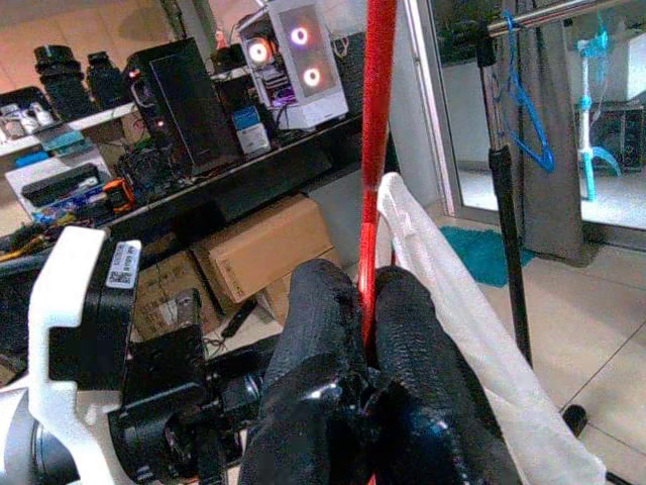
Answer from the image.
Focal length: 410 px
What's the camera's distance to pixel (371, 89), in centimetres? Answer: Close to 6.6 centimetres.
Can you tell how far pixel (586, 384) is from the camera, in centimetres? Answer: Somewhere near 98.9 centimetres.
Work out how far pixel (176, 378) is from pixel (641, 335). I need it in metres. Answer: It's about 1.247 metres.
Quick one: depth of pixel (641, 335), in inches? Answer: 40.5 inches from the camera.
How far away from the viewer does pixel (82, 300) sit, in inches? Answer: About 4.8 inches from the camera.
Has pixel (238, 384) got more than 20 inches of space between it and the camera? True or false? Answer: false
